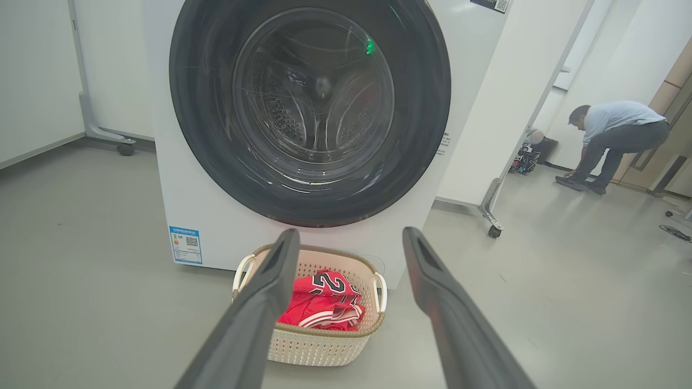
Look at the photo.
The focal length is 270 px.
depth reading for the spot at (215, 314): 56.4 cm
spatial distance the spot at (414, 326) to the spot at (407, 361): 11.6 cm
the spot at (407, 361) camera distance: 63.8 cm
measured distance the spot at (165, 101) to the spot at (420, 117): 47.8 cm
